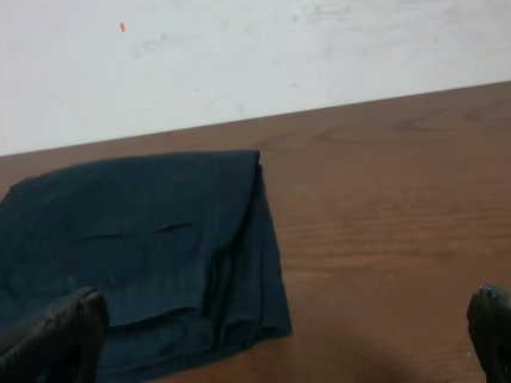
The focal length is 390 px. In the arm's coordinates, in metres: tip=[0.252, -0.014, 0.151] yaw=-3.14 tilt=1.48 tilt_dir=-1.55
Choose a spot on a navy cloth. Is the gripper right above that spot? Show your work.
Navy cloth: pixel (146, 228)
Spot straight below the gripper: below the picture
Offset right in the picture ≈ -0.141 m
Offset up in the picture ≈ 0.193 m
Picture right, in the arm's axes = (cos(yaw), sin(yaw)) = (cos(-3.14), sin(-3.14)) = (-1.000, -0.002)
Picture up, in the arm's axes = (-sin(yaw), cos(yaw)) = (0.002, -1.000)
Move = offset right * picture right + offset up * picture up = -0.141 * (-1.000, -0.002) + 0.193 * (0.002, -1.000) = (0.141, -0.193) m
New position = tip + move = (0.252, -0.014) + (0.141, -0.193) = (0.393, -0.207) m
Distance to move = sqrt(0.141^2 + (-0.193)^2) = 0.239 m
Lined up (within 0.02 m)? 0.239 >= 0.02, so no
